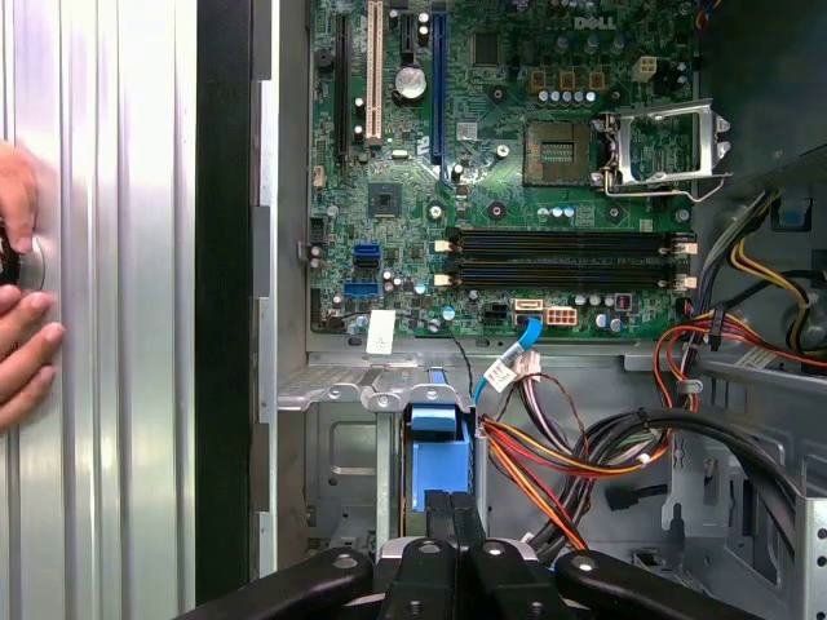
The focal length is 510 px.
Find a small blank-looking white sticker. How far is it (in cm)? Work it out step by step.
Location: (381, 332)
Edges: (378, 354), (382, 310)
Span in pixels = √((382 − 378)² + (354 − 310)²) = 44 px
Real span ≈ 2.4 cm
Distance = focal length × real span ÷ span in pixels = 510 × 2.4 ÷ 44 = 27.8 cm
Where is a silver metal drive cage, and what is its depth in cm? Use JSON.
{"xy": [388, 472], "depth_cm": 19.4}
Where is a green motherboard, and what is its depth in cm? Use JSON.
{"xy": [517, 169], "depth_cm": 32.8}
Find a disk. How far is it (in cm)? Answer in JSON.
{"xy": [432, 444], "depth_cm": 19.0}
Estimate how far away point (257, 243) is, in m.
0.178
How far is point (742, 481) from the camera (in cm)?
33.3
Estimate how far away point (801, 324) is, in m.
0.295
